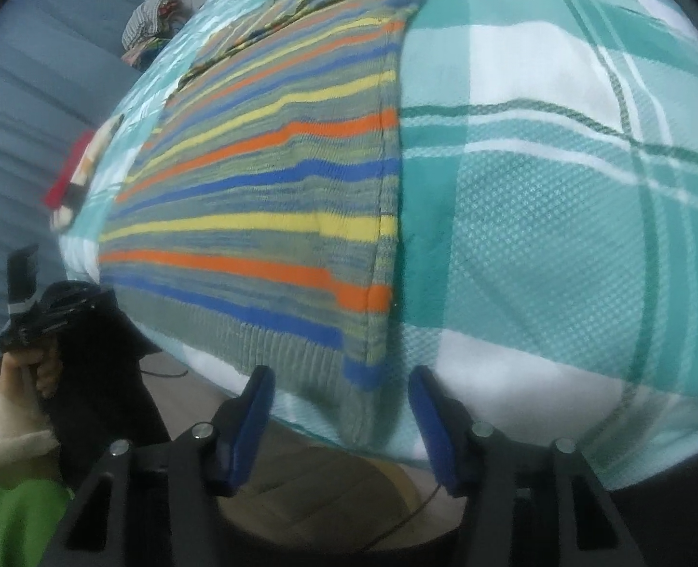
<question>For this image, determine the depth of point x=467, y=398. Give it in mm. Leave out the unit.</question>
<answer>92</answer>
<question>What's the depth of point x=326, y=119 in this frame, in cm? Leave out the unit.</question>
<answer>13.8</answer>
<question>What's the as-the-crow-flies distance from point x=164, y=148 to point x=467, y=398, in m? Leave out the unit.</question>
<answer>0.340</answer>
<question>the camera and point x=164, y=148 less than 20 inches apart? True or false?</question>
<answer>true</answer>
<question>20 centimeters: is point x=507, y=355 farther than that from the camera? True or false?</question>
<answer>false</answer>
